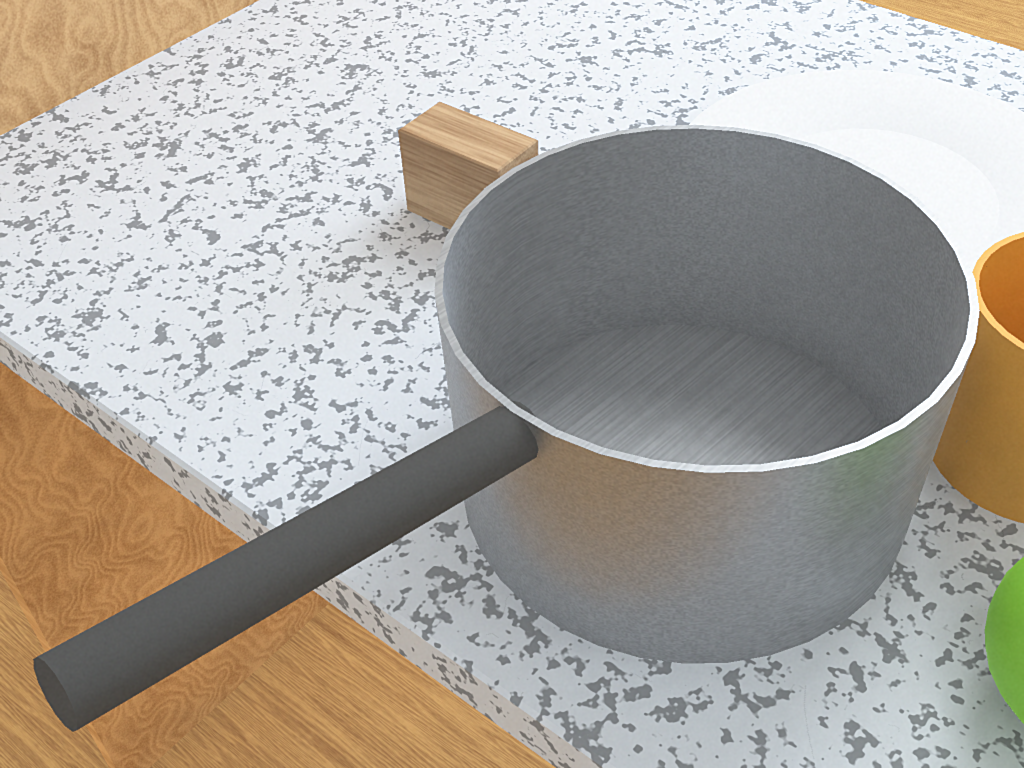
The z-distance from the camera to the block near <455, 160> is 24.7 in.
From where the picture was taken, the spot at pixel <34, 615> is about 37.7 in away.
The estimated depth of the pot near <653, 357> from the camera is 22.9 in.
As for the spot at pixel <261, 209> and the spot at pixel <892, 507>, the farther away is the spot at pixel <261, 209>.
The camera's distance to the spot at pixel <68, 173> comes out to 28.3 in.
